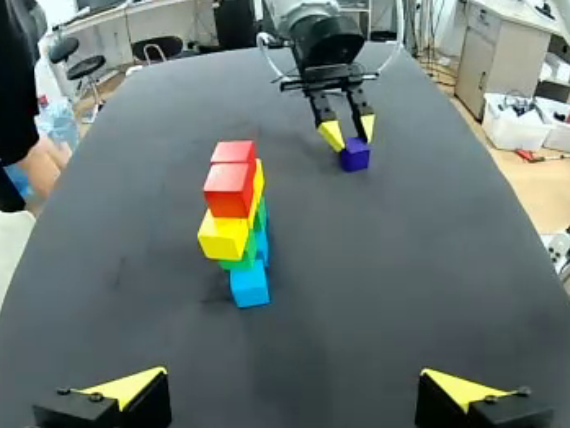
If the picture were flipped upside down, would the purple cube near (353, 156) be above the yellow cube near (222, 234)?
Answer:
no
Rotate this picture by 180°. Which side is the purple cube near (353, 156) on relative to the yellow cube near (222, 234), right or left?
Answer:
left
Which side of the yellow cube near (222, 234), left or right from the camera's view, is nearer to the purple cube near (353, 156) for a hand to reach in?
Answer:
right
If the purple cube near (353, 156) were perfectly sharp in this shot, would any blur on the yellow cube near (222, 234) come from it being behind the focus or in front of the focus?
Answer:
in front of the focus
